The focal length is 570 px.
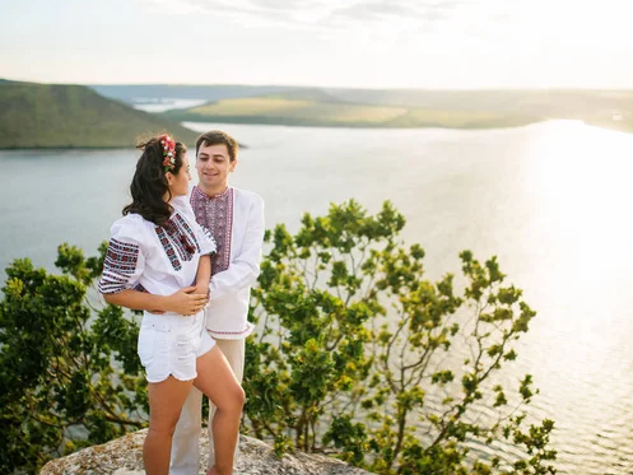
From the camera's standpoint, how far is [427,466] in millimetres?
7593

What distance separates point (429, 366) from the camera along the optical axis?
18512 mm

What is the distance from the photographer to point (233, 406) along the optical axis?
3.89 m

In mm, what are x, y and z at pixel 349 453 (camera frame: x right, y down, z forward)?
(390, 2551, 6675)

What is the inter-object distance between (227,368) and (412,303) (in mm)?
4918

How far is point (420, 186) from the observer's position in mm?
53659

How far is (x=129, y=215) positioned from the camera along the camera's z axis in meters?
3.49

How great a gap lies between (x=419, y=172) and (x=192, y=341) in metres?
61.7

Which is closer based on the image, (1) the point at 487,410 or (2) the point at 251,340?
(2) the point at 251,340

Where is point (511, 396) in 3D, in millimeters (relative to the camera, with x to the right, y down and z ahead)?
(5834, 4765, 17003)

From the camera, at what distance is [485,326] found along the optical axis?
65.7ft

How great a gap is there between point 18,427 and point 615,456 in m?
13.2

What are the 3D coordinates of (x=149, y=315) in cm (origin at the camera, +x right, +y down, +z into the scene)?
(-105, 49, 356)

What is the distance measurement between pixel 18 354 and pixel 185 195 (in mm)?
4336

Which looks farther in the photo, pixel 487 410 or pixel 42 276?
pixel 487 410

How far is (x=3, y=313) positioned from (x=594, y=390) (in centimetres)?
1641

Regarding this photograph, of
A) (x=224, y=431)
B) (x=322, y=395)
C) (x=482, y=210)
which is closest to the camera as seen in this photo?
(x=224, y=431)

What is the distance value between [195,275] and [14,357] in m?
4.24

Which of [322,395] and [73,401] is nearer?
[322,395]

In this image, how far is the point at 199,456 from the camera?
4540 millimetres

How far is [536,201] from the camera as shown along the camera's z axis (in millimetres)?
47842

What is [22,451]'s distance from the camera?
7884 mm

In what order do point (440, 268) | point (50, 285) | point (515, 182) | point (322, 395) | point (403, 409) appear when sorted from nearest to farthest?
point (322, 395) < point (50, 285) < point (403, 409) < point (440, 268) < point (515, 182)
